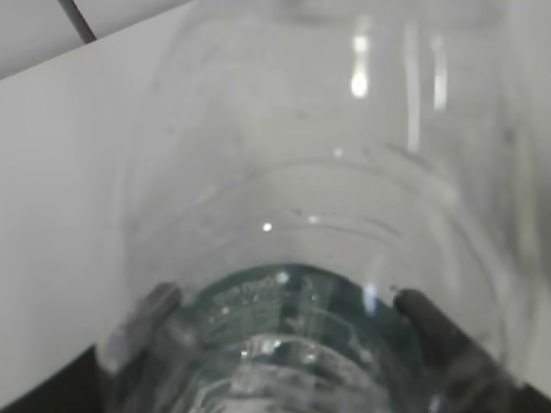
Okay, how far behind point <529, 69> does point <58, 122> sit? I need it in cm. 5.4
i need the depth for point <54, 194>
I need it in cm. 33.4
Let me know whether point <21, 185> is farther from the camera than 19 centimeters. Yes.
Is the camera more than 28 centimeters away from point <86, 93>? Yes.
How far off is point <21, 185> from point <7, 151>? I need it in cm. 3.5
